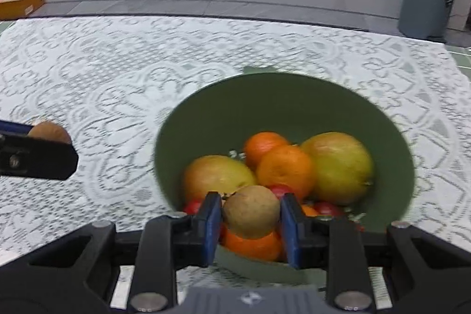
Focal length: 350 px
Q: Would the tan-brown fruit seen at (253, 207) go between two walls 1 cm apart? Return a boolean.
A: false
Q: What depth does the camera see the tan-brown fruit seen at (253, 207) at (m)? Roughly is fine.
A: ~0.14 m
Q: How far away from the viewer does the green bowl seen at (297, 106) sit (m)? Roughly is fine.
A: ~0.34 m
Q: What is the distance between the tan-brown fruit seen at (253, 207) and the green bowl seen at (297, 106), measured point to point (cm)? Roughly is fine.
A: ~21 cm
